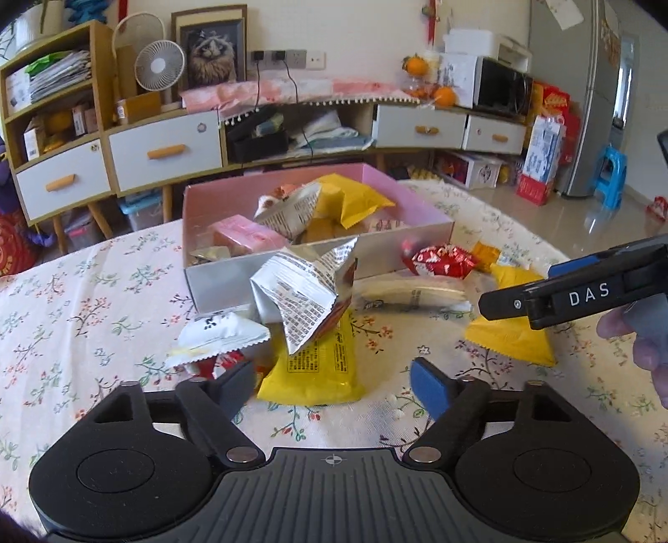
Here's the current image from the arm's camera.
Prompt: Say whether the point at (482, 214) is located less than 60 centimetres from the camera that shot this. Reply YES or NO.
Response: YES

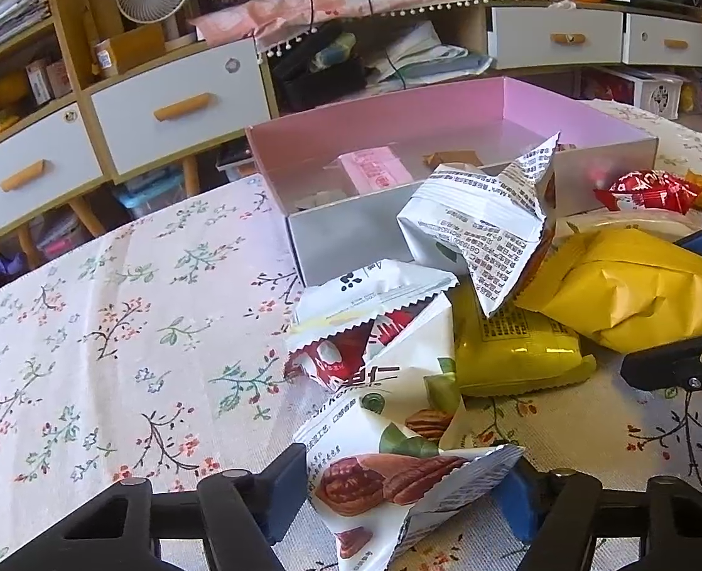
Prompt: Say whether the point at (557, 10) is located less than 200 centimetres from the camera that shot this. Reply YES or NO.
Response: YES

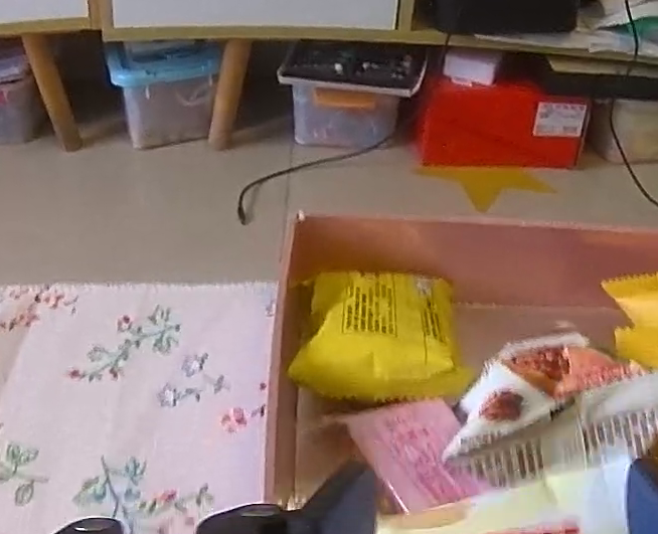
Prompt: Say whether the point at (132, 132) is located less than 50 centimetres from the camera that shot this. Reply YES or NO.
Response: NO

